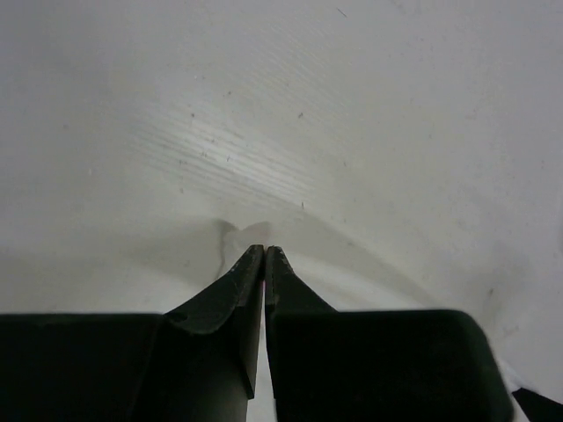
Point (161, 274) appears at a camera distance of 8.1 inches.
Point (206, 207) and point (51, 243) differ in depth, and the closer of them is point (51, 243).
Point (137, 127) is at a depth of 7.5 inches.
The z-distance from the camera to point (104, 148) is 7.2 inches.
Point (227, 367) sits 2.3 inches from the camera.
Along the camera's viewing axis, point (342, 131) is 10.5 inches out.
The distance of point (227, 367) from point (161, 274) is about 6.3 inches.
